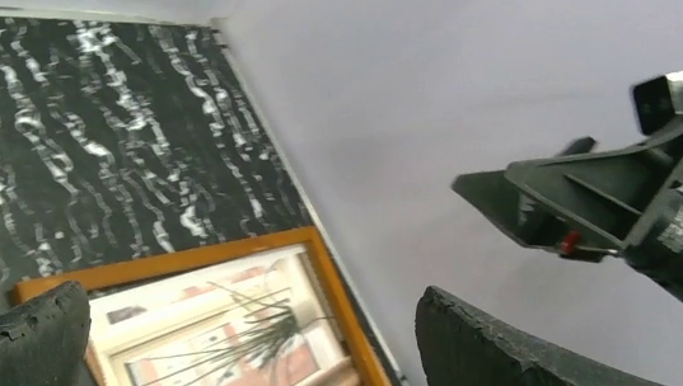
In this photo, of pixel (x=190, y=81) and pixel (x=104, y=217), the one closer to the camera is pixel (x=104, y=217).
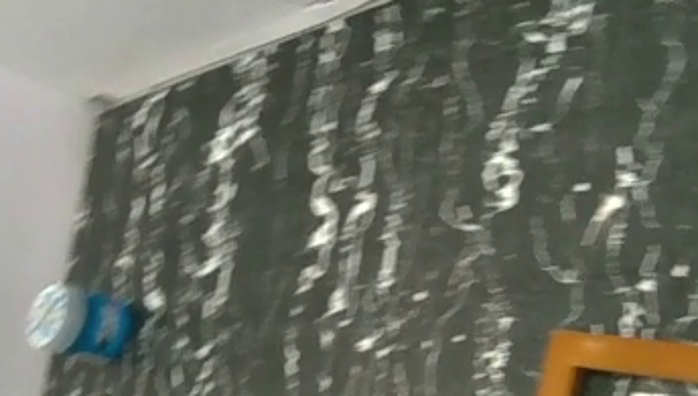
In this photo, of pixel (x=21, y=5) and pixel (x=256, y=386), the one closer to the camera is pixel (x=256, y=386).
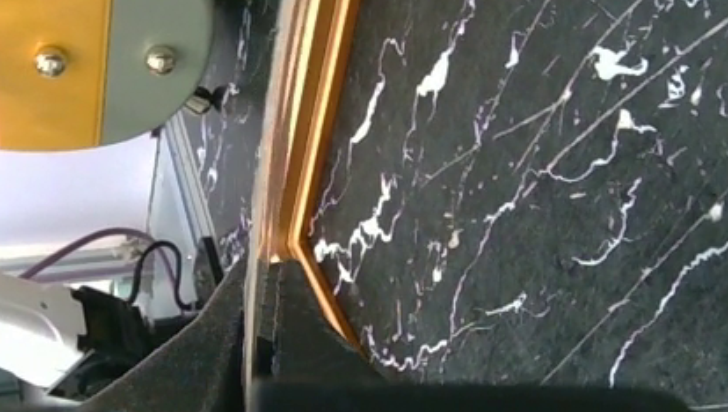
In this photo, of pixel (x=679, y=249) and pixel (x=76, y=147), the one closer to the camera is pixel (x=679, y=249).
